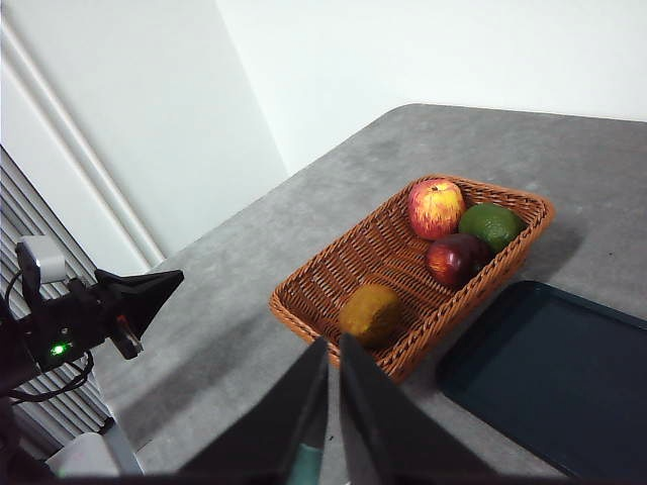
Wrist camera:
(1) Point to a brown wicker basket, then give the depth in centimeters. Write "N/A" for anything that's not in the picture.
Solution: <334, 264>, 55.5 centimetres
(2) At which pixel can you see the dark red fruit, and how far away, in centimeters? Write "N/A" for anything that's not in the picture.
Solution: <454, 258>, 47.2 centimetres
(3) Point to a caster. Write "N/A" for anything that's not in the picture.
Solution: N/A
